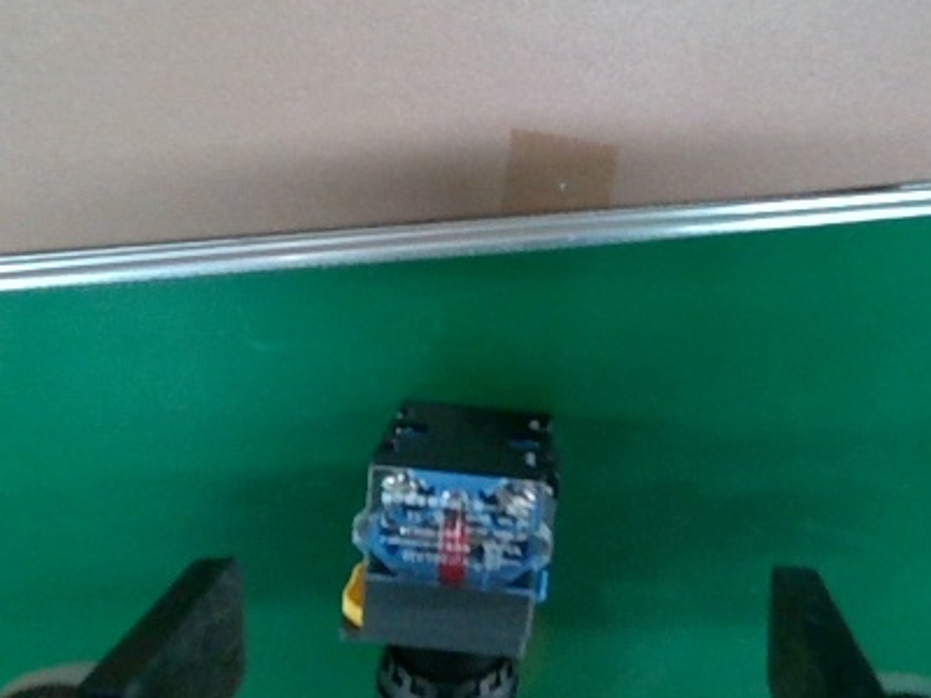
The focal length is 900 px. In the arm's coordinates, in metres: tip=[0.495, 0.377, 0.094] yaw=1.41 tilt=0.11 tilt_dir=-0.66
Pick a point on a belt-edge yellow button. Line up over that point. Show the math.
Belt-edge yellow button: at (455, 592)
Going straight down, the gripper lands at: (514, 587)
Gap right in the image ≈ -0.010 m
Gap up in the image ≈ 0.003 m
Image right, in the arm's axes = (cos(yaw), sin(yaw)) = (cos(1.41), sin(1.41)) = (0.160, 0.987)
Image up, in the arm's axes = (-sin(yaw), cos(yaw)) = (-0.987, 0.160)
Move = gap right × image right + gap up × image up = -0.010 × (0.160, 0.987) + 0.003 × (-0.987, 0.160) = (-0.005, -0.009) m
New position = tip + move = (0.495, 0.377) + (-0.005, -0.009) = (0.490, 0.368) m
Length of the move = √((-0.005)² + (-0.009)²) = 0.010 m
Lined up before the move (within 0.02 m)? 0.010 < 0.02, so yes
